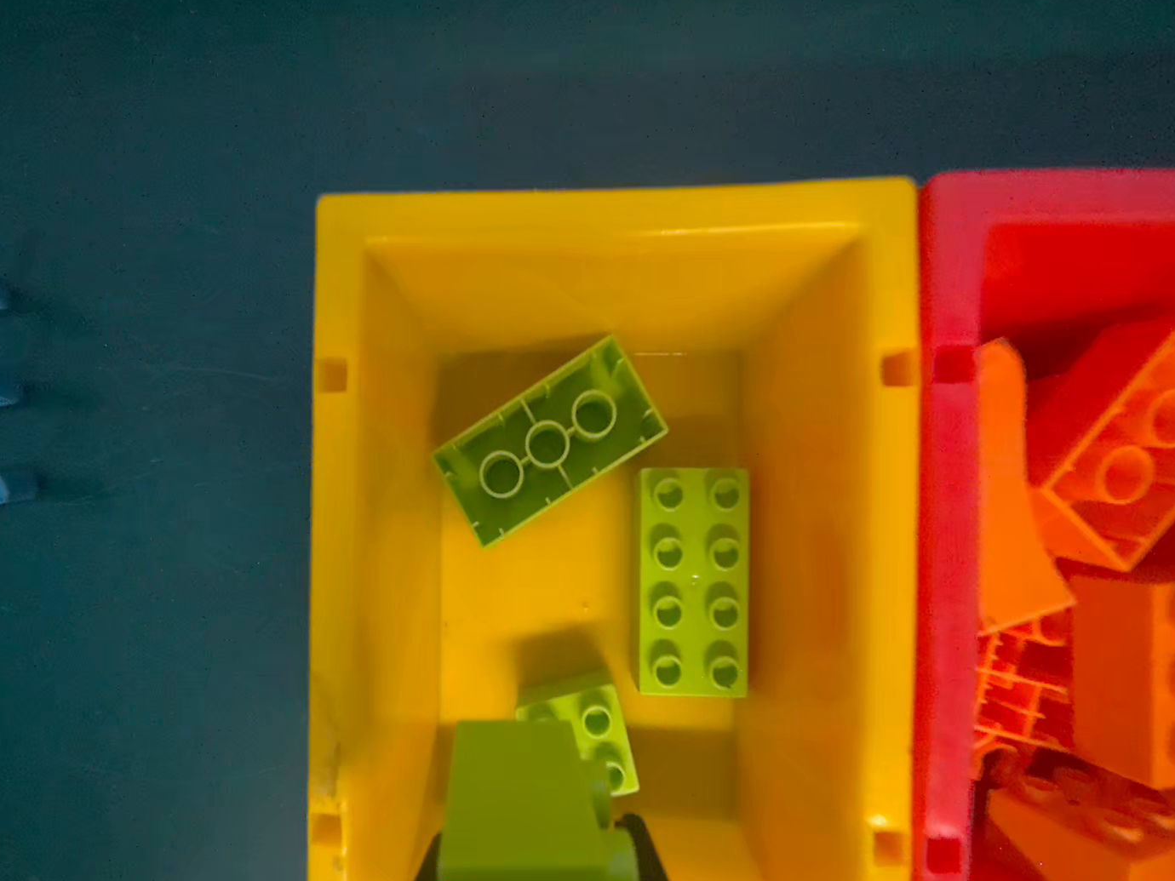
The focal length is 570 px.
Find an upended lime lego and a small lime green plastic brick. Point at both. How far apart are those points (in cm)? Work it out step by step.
Upended lime lego: pixel (579, 421), depth: about 17.4 cm
Small lime green plastic brick: pixel (693, 503), depth: about 17.7 cm
Gap across the image: about 4.3 cm
Depth gap = 17.7 - 17.4 = 0.3 cm
Distance = sqrt(gap across the image^2 + depth gap^2) = sqrt(4.3^2 + 0.3^2) = 4.3 cm
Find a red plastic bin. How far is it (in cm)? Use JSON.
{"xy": [1056, 254], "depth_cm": 12.8}
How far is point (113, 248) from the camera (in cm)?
21.0
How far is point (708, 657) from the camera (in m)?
0.17
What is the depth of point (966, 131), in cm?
19.2
